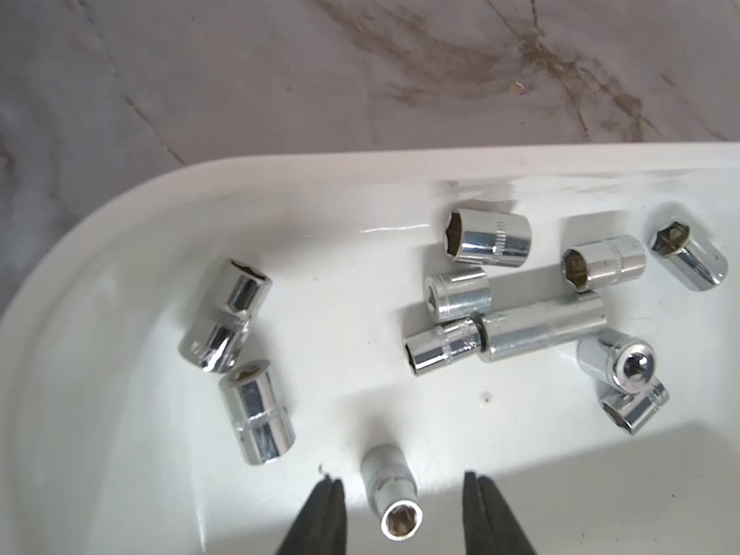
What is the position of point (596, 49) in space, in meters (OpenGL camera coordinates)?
(0.084, 0.079, -0.149)

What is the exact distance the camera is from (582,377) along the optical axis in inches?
6.55

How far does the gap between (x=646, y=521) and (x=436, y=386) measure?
11.7cm

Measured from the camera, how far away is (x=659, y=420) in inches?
6.98

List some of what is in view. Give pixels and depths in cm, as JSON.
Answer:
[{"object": "small socket", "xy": [394, 495], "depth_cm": 13.6}]

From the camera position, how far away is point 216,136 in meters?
0.133

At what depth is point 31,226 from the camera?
129 millimetres

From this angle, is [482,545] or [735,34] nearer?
[482,545]

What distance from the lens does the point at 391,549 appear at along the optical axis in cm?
16.3

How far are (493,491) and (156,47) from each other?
13.8cm

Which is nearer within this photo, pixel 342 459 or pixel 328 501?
pixel 328 501

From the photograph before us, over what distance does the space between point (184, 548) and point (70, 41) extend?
0.472ft

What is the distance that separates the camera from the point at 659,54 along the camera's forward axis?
0.503 feet

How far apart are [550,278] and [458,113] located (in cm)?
6.6

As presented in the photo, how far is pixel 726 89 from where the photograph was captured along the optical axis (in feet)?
0.526

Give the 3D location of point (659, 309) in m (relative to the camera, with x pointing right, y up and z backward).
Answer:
(0.119, -0.012, -0.168)

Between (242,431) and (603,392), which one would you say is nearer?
(242,431)

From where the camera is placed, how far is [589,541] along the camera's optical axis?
179 mm
